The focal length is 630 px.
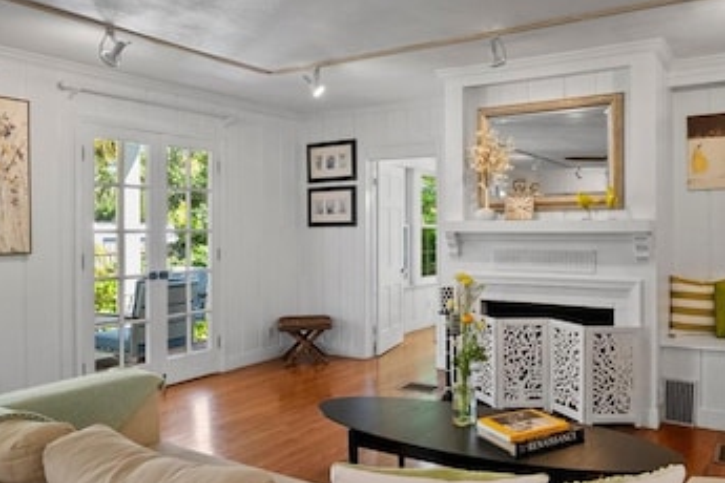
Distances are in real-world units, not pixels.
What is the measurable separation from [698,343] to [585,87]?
6.05ft

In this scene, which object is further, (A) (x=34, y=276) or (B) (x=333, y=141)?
(B) (x=333, y=141)

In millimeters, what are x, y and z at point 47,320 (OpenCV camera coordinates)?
(-2133, 545, 4690)

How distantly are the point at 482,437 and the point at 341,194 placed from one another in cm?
401

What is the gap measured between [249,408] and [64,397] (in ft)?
7.35

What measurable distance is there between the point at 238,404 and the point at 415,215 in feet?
10.8

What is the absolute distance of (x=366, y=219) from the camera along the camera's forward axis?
600 cm

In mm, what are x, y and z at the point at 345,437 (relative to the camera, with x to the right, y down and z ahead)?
(-78, 1192, 3860)

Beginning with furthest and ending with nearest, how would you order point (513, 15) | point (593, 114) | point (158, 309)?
point (158, 309), point (593, 114), point (513, 15)

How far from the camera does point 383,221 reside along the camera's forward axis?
635 cm

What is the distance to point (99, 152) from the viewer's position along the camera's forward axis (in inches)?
198

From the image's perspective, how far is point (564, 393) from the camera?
152 inches

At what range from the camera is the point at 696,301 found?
3976mm

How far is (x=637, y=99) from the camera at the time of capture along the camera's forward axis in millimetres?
3819

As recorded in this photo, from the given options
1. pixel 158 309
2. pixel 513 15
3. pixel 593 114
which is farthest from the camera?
pixel 158 309

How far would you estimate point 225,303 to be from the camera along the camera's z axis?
19.1 feet

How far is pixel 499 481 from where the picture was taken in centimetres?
128

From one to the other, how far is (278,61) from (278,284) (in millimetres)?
2540

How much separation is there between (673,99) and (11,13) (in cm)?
417

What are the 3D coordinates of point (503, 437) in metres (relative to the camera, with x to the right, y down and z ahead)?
(0.54, 0.74, 2.31)

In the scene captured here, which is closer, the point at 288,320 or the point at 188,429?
the point at 188,429

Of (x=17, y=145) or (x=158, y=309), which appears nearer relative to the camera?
(x=17, y=145)

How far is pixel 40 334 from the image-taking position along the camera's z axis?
4654 mm
